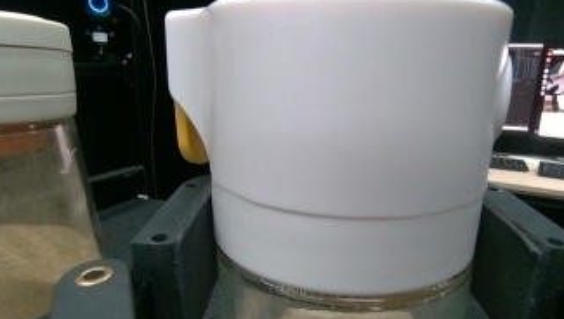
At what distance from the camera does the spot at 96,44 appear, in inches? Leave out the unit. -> 48.3
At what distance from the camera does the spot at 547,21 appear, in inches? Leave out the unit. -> 55.4
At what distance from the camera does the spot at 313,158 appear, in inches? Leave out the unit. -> 2.3
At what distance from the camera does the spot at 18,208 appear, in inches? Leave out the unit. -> 5.2
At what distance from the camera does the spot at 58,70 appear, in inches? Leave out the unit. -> 5.3
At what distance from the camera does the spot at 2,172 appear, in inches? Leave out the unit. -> 5.0
